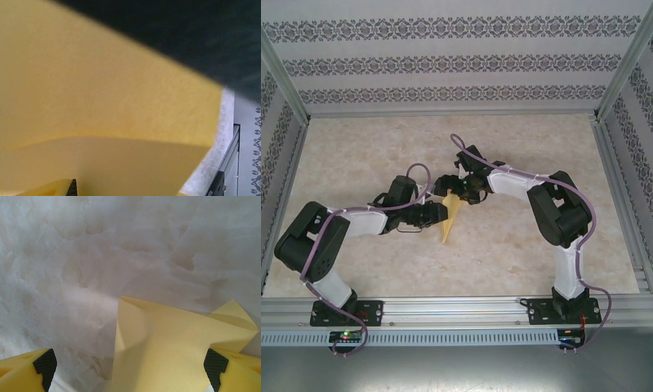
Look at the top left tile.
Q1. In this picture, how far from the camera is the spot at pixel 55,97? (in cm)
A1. ~8.2 centimetres

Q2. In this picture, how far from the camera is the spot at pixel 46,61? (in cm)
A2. ~7.8 centimetres

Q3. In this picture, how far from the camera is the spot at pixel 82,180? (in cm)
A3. ~8.5 centimetres

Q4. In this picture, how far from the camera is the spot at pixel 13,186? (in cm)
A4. ~10.3 centimetres

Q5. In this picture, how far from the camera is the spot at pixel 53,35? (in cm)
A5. ~7.5 centimetres

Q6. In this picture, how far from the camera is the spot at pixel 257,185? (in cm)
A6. ~71.5 centimetres

